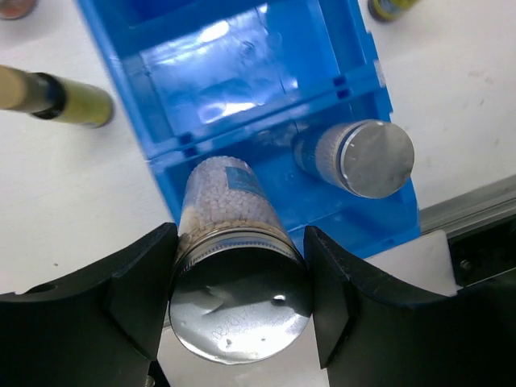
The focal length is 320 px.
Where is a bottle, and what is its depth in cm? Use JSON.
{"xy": [40, 94], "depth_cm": 22.4}
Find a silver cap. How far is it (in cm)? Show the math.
Location: (376, 156)
Endpoints: (377, 121), (377, 197)
Span in the image = 197 - 121 = 76 px
True span ~ 5.6 cm
Depth = focal length * true span / span in the image = 320 * 5.6 / 76 = 23.6 cm
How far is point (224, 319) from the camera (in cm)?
11.2
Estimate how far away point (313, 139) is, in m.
0.30
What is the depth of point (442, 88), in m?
0.38
